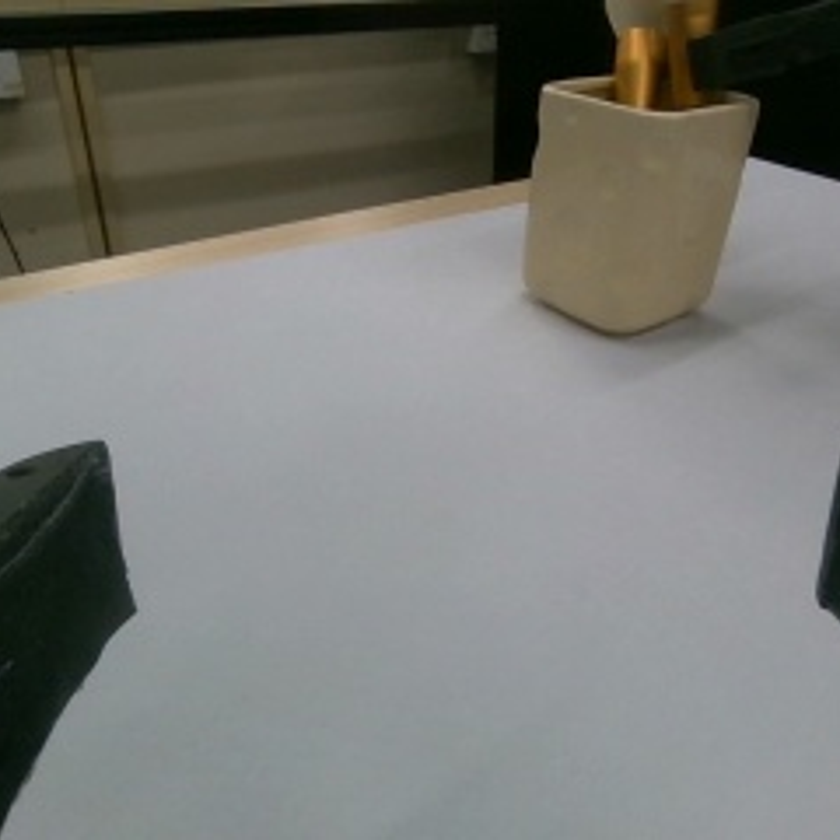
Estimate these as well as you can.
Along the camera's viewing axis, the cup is 0.338 m out.
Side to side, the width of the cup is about 0.096 m.
